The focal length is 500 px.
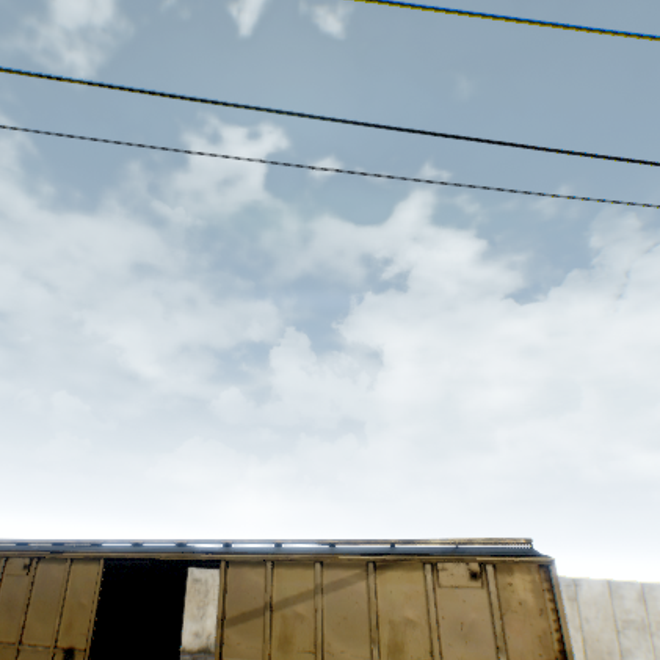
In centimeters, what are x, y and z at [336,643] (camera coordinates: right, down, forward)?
(4, 482, 753)

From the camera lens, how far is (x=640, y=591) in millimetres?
18675

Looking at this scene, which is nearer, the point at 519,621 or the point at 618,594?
the point at 519,621

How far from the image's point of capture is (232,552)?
8480 mm

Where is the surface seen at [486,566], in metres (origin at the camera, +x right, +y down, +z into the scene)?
(2.21, 3.49, 7.53)

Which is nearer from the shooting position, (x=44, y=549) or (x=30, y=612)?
(x=30, y=612)

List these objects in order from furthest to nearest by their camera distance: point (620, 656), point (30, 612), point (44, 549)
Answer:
point (620, 656) > point (44, 549) > point (30, 612)

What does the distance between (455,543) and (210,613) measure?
410 inches

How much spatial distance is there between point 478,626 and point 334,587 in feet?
6.96

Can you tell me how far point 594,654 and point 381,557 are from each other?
14.4 m

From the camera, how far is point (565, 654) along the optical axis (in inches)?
271

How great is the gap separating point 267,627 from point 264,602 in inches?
14.6

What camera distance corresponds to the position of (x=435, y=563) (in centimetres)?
775

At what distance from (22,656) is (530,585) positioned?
905 centimetres

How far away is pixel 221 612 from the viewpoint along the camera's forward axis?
26.4ft

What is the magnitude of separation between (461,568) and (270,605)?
3.08m

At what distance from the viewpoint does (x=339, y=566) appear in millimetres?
8021

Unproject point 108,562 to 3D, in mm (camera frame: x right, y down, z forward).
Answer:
(-5792, 6081, 12122)

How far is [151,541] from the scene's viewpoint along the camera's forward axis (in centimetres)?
1033

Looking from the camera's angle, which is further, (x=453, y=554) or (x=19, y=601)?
(x=19, y=601)

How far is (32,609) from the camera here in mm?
8922

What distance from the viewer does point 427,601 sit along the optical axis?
753cm

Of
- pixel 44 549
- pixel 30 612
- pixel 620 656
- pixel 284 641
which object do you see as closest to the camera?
pixel 284 641
